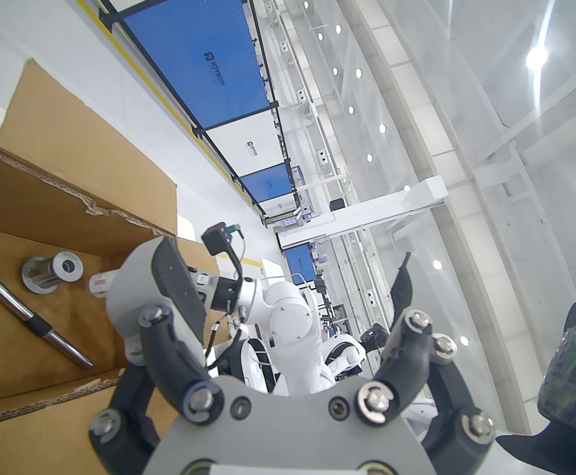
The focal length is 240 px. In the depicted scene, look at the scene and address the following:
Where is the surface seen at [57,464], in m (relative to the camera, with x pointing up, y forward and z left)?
(-0.189, 0.167, 0.194)

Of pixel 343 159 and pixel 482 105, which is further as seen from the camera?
pixel 343 159

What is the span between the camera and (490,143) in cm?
408.3

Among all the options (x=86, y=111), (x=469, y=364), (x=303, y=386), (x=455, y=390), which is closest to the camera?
(x=455, y=390)

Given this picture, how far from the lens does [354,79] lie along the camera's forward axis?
648.1cm

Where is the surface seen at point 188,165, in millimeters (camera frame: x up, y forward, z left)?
(802, 2591, 1097)

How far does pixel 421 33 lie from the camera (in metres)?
4.617

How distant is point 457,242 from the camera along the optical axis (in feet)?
16.270

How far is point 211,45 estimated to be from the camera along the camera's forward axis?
6.980ft

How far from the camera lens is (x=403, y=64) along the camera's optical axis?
5.135 m

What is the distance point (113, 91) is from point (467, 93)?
217.17 inches

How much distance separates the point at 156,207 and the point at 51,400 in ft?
1.025

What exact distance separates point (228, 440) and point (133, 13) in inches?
107.09

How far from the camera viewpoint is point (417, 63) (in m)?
5.002

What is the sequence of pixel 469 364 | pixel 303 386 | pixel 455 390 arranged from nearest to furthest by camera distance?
pixel 455 390, pixel 303 386, pixel 469 364

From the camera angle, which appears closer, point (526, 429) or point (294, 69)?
point (526, 429)

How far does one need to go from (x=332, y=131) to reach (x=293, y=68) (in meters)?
2.157

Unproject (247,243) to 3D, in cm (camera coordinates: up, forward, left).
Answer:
(-11.1, 409.4, 70.0)

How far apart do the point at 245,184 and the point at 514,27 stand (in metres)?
4.884

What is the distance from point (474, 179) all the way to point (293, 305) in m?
5.871

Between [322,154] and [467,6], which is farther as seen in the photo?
[322,154]

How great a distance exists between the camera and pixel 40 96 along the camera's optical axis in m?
0.246

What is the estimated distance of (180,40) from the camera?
201.6 cm
